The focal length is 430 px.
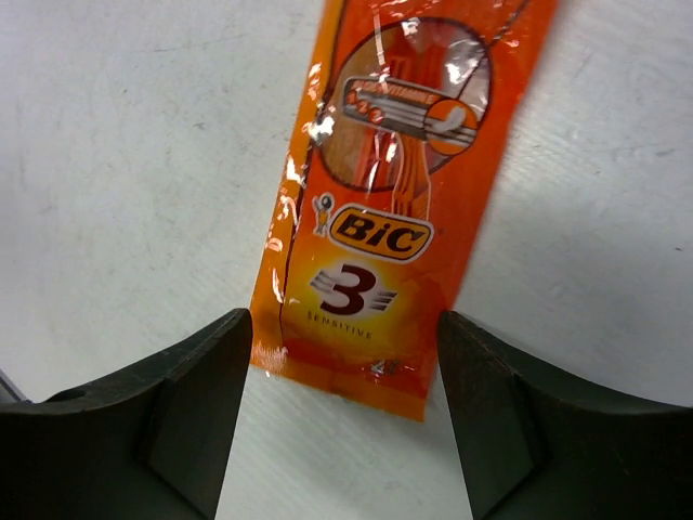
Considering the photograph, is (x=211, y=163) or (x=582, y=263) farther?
(x=211, y=163)

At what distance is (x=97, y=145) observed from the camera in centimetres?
20.4

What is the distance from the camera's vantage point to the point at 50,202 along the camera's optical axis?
0.220m

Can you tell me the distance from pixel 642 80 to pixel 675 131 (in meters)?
0.018

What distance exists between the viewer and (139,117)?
19.3cm

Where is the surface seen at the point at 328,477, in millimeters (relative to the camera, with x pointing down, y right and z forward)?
(91, -7, 177)

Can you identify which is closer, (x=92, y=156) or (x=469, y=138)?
(x=469, y=138)

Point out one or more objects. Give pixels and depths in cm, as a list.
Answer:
- orange razor packet [375, 206]: 13.4 cm

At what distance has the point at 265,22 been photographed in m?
0.166

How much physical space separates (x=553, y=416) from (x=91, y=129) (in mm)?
226

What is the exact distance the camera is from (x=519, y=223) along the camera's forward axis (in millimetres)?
141

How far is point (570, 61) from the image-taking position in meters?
0.131

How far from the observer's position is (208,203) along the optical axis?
18.4 centimetres

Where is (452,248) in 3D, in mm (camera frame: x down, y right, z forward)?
(-3, 35, 139)

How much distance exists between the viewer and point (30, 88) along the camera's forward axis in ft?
0.710

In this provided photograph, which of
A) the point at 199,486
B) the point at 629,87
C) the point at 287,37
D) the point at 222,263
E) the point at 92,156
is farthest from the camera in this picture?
the point at 92,156

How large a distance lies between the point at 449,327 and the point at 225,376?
0.067 m

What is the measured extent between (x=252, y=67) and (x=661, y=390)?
0.184m
